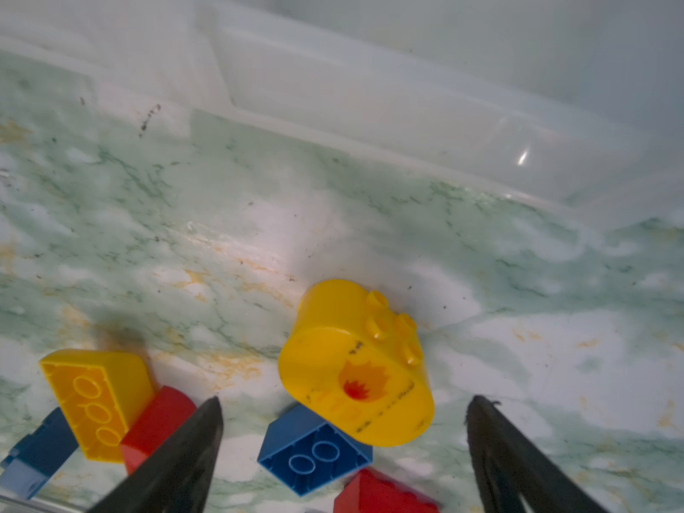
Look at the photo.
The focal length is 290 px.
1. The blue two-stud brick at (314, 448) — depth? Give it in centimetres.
13.8 centimetres
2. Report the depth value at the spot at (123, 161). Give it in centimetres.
11.4 centimetres
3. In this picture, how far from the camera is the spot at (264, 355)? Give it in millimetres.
147 millimetres
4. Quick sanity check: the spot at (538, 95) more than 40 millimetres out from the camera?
Yes
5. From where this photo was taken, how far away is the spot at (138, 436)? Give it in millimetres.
138 millimetres
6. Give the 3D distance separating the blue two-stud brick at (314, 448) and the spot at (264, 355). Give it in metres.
0.047 metres
